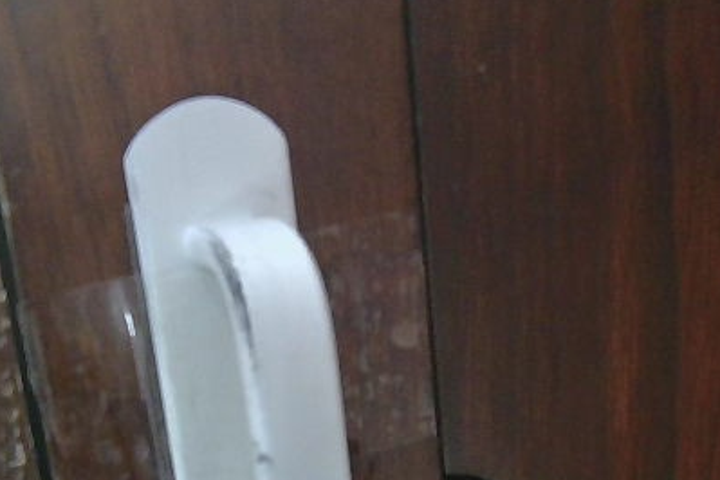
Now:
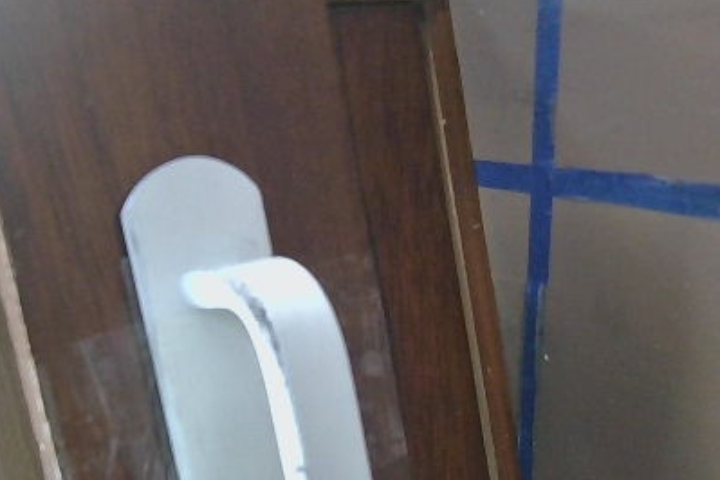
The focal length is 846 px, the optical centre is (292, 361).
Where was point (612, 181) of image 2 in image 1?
out of view
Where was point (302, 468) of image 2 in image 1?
moved
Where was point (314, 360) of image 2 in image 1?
moved
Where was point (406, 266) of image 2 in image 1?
[719, 202]
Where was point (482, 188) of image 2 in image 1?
out of view
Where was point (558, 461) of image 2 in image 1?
out of view
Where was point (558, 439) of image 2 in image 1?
out of view
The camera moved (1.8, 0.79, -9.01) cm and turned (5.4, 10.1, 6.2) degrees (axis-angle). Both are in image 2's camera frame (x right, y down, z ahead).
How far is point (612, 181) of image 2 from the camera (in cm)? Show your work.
Same point in image 1: out of view, so can't triangulate
Estimated depth ≈ 26.3 cm
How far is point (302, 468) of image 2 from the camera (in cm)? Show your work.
Same point in image 1: it moved, so can't triangulate
Estimated depth ≈ 13.1 cm
